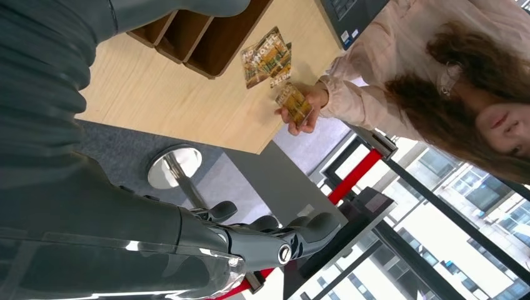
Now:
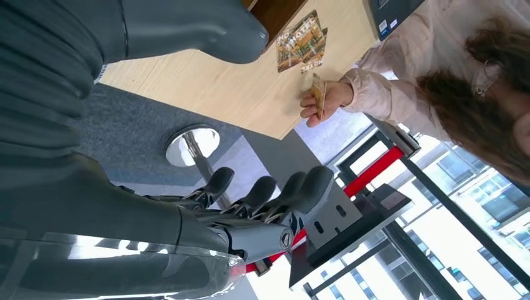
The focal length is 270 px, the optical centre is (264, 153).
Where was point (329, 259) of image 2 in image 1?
[322, 267]
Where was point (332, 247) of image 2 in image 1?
[324, 254]
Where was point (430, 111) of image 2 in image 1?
[401, 114]
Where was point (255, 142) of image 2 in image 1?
[236, 158]
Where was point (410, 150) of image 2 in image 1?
[388, 151]
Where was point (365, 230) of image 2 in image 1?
[353, 234]
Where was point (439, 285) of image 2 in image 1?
[434, 281]
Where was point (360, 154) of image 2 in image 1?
[344, 158]
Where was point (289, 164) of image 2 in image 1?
[273, 176]
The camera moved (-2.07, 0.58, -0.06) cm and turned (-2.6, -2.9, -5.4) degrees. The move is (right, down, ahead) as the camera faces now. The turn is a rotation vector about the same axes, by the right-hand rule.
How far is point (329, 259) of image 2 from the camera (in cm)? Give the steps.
Same point in image 1: (322, 267)
Lens distortion: small
Without the rotation = (322, 267) rotated by (2.6, 2.9, 5.4) degrees = (325, 260)
Shift in x = 325 - 329 = -4 px, too small to triangulate
Depth by eye ~ 92.7 cm
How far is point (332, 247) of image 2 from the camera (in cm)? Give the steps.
Same point in image 1: (324, 254)
Lens distortion: small
Without the rotation = (324, 254) rotated by (2.6, 2.9, 5.4) degrees = (328, 247)
Shift in x = 328 - 332 = -4 px, too small to triangulate
Depth by eye ~ 94.5 cm
